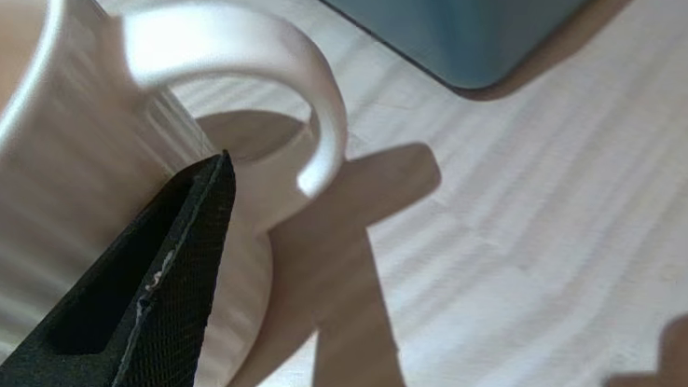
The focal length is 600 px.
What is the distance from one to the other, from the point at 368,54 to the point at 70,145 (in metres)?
0.132

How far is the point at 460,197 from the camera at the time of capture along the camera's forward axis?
172 mm

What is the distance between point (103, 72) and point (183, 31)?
0.016m

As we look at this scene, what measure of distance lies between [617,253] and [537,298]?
0.083 feet

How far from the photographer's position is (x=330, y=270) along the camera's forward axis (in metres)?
0.173

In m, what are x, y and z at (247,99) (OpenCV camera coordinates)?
(-0.031, -0.031, 0.207)

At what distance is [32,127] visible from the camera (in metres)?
0.083

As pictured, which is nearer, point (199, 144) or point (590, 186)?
point (199, 144)

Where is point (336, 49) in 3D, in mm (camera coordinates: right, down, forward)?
(-2, -50, 211)

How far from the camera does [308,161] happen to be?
0.133 meters

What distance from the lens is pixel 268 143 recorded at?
19.7 centimetres

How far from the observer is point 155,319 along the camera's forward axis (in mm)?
83

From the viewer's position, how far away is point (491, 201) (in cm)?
16.9

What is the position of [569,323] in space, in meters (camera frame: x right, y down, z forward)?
(0.057, 0.033, 0.147)

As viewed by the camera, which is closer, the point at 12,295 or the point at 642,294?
the point at 12,295

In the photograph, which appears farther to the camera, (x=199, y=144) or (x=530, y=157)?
(x=530, y=157)

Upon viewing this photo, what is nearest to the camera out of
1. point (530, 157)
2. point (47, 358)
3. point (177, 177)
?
point (47, 358)

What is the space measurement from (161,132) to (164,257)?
0.031m

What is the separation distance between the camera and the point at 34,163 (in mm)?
85

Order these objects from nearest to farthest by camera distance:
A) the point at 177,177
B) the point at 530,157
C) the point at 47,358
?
the point at 47,358 < the point at 177,177 < the point at 530,157

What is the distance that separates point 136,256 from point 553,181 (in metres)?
0.118

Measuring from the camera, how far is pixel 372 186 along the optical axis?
18.3 centimetres

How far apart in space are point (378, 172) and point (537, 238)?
0.052 meters
